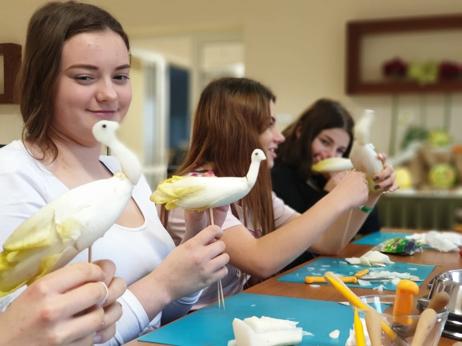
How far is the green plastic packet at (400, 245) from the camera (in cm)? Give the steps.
Endpoints: (377, 247), (422, 248)
Actual size ≈ 13.6 cm
Size in pixels = √((422 − 377)² + (248 − 247)²) = 45 px
Focal length ≈ 530 px
Depth = focal length × actual size / size in pixels = 530 × 13.6 / 45 = 160.2 cm
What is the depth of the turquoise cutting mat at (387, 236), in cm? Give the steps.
Endpoints: (353, 242), (430, 246)
Actual size ≈ 29.1 cm
Size in pixels = √((430 − 353)² + (246 − 242)²) = 77 px
Depth = focal length × actual size / size in pixels = 530 × 29.1 / 77 = 200.3 cm
